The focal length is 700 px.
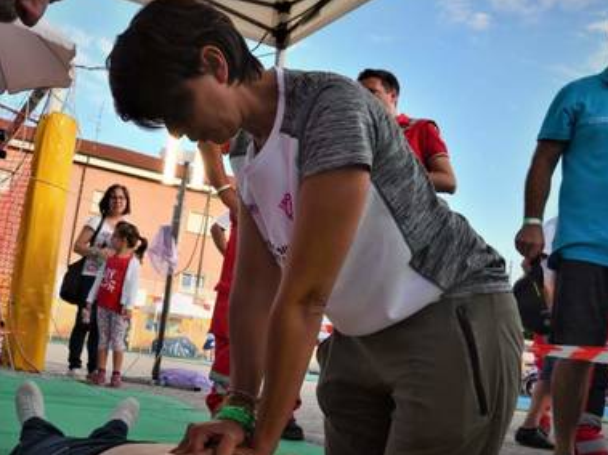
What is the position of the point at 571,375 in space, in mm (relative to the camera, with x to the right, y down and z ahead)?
(1073, 595, 2938)

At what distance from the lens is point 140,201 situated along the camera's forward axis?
30.3m

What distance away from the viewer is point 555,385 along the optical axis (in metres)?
2.99

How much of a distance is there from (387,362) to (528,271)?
6.29 feet

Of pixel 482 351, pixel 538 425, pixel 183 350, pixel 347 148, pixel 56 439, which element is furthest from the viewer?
pixel 183 350

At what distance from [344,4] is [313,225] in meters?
5.02

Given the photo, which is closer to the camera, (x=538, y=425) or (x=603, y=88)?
(x=603, y=88)

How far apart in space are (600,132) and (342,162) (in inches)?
83.6

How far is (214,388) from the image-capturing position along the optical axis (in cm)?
428

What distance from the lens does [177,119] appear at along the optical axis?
138cm

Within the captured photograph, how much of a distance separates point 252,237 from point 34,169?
6.52 meters

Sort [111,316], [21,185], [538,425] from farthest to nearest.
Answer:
[21,185]
[111,316]
[538,425]

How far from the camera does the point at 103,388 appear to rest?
6291 millimetres

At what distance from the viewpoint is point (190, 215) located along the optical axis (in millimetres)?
31273

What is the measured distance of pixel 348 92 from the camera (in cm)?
142

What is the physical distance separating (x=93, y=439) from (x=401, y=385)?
119cm

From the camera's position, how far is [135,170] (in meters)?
30.0

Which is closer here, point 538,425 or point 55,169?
point 538,425

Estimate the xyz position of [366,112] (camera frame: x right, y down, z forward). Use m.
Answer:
(0.12, -0.23, 1.41)

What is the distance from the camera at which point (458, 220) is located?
1616 mm

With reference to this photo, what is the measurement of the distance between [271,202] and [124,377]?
22.1 ft

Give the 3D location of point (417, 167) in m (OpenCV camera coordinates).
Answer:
(0.25, -0.13, 1.56)

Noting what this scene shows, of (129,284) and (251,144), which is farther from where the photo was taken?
(129,284)
